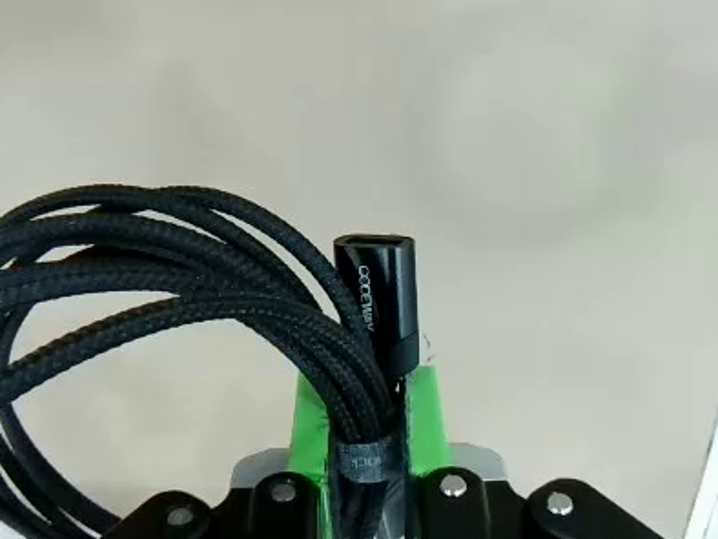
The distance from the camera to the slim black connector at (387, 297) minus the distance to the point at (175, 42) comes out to -0.153 metres.
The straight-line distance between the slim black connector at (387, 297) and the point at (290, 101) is 0.190 metres.
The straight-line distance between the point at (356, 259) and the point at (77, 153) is 0.230 metres.
